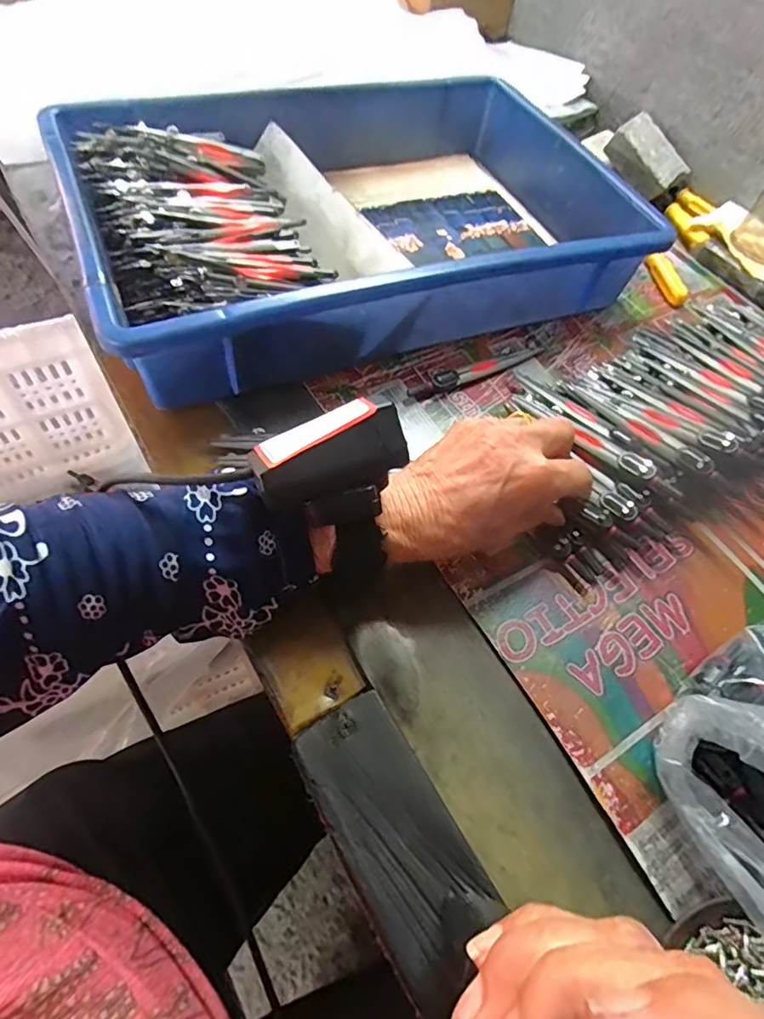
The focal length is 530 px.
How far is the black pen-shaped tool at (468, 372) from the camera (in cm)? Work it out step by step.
Edges: (408, 395), (544, 348)
True size parallel to the image plane ≈ 11.1 cm
Size in pixels = √((544 − 408)² + (395 − 348)²) = 144 px
Depth = focal length × true size ÷ size in pixels = 530 × 11.1 ÷ 144 = 40.9 cm
